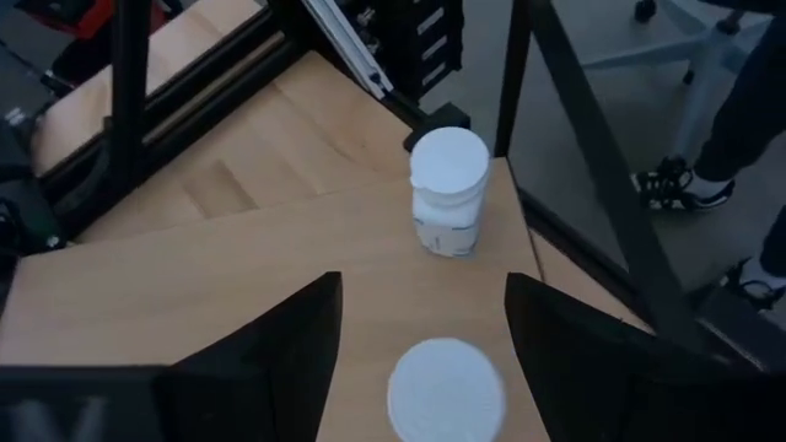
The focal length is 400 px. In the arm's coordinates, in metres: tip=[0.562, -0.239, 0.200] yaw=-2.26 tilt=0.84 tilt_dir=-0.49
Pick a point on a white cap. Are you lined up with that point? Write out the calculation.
White cap: at (446, 394)
Where the gripper would land if lowered vertically: (450, 334)
Gap right in the picture ≈ -0.004 m
Gap up in the picture ≈ -0.022 m
Picture right, in the arm's axes = (cos(yaw), sin(yaw)) = (cos(-2.26), sin(-2.26)) = (-0.636, -0.772)
Picture up, in the arm's axes = (-sin(yaw), cos(yaw)) = (0.772, -0.636)
Move = gap right × picture right + gap up × picture up = -0.004 × (-0.636, -0.772) + (-0.022) × (0.772, -0.636) = (-0.014, 0.017) m
Goal = tip + move = (0.562, -0.239) + (-0.014, 0.017) = (0.548, -0.222) m
Distance to move = √((-0.014)² + 0.017²) = 0.022 m
Lined up (within 0.02 m)? 0.022 ≥ 0.02, so no
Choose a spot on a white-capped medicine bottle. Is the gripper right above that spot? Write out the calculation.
White-capped medicine bottle: at (448, 160)
Where the gripper would land if lowered vertically: (450, 334)
Gap right in the picture ≈ 0.003 m
Gap up in the picture ≈ 0.084 m
Picture right, in the arm's axes = (cos(yaw), sin(yaw)) = (cos(-2.26), sin(-2.26)) = (-0.636, -0.772)
Picture up, in the arm's axes = (-sin(yaw), cos(yaw)) = (0.772, -0.636)
Move = gap right × picture right + gap up × picture up = 0.003 × (-0.636, -0.772) + 0.084 × (0.772, -0.636) = (0.063, -0.056) m
Goal = tip + move = (0.562, -0.239) + (0.063, -0.056) = (0.625, -0.295) m
Distance to move = √(0.063² + (-0.056)²) = 0.084 m
Lined up (within 0.02 m)? 0.084 ≥ 0.02, so no
